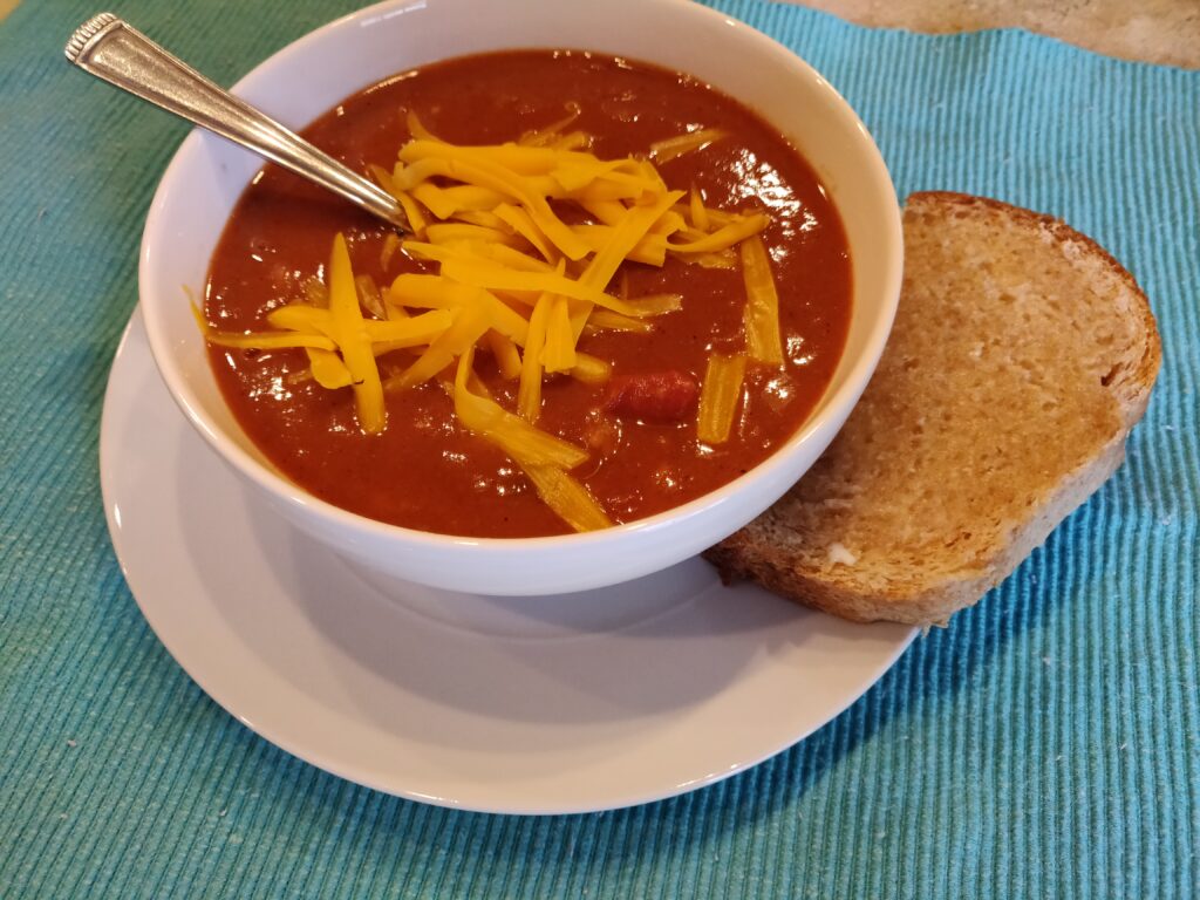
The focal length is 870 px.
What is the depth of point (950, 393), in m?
0.200
